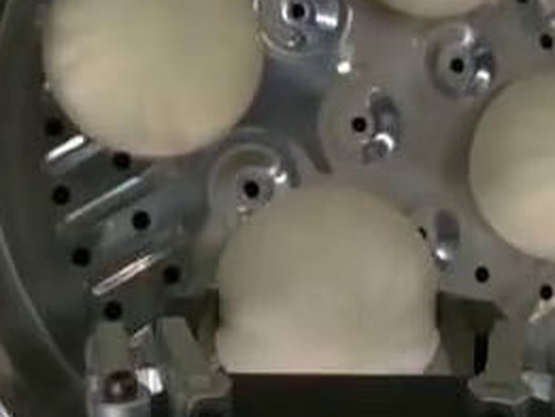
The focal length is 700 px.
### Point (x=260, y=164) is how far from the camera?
27.3 centimeters

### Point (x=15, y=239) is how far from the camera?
25.2 centimeters

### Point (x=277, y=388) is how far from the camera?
16.7 centimeters

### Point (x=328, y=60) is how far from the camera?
27.4 centimeters

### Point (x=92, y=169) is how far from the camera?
26.1 centimeters

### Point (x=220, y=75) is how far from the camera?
22.7 centimeters

